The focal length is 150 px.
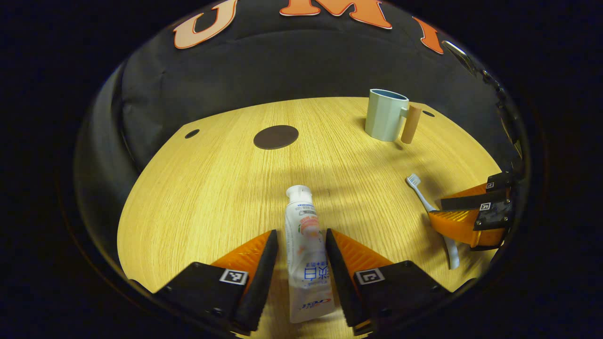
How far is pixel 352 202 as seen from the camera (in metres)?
0.191

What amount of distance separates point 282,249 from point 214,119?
1.738ft

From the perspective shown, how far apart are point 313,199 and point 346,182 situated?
0.058 m

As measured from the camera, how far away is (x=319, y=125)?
336 millimetres

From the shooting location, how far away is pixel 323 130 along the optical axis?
0.320 metres

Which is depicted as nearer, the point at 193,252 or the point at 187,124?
the point at 193,252

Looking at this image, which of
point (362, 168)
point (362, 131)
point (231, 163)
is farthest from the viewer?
point (362, 131)

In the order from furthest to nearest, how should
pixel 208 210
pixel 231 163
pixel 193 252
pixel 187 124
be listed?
pixel 187 124 → pixel 231 163 → pixel 208 210 → pixel 193 252

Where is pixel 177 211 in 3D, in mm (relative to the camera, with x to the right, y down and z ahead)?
(-219, 74, 192)

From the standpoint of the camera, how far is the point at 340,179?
0.721 ft

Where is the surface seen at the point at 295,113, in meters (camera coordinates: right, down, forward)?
(-0.017, -0.195, 0.394)

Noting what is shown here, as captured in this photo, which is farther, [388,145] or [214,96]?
[214,96]

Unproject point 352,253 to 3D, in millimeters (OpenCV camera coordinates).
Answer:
(40, 71, 99)

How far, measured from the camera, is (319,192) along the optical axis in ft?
0.679

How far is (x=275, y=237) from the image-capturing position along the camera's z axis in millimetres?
141

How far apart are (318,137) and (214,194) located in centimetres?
23.4

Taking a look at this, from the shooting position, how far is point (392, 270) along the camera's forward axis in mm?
61

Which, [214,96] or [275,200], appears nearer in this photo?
[275,200]

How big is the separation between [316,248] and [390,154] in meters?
0.236

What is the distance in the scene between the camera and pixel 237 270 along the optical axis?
0.076 meters

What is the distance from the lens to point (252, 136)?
0.327m

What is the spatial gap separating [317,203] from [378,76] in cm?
54.2

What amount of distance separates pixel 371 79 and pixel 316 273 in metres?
0.606
